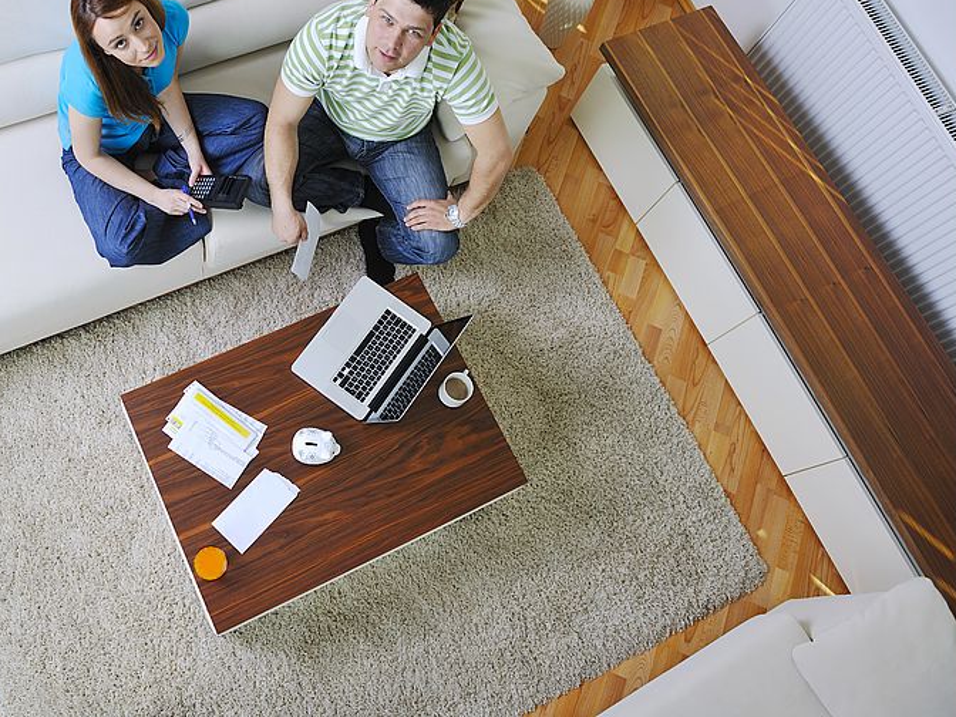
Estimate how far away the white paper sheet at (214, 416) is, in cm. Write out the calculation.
Edge pixels: (178, 401), (254, 449)
True span ≈ 21.5 cm
Apparent span = sqrt((254 - 178)^2 + (449 - 401)^2) = 90 px
Focal length ≈ 790 px
Depth = focal length * true span / apparent span = 790 * 21.5 / 90 = 188.7 cm
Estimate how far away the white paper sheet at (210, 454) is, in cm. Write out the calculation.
Edge pixels: (178, 432), (243, 473)
True span ≈ 18.0 cm
Apparent span = sqrt((243 - 178)^2 + (473 - 432)^2) = 77 px
Depth = focal length * true span / apparent span = 790 * 18.0 / 77 = 184.7 cm
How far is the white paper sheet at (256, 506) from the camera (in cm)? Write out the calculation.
Edge pixels: (285, 477), (226, 540)
True span ≈ 19.8 cm
Apparent span = sqrt((285 - 226)^2 + (540 - 477)^2) = 86 px
Depth = focal length * true span / apparent span = 790 * 19.8 / 86 = 181.9 cm
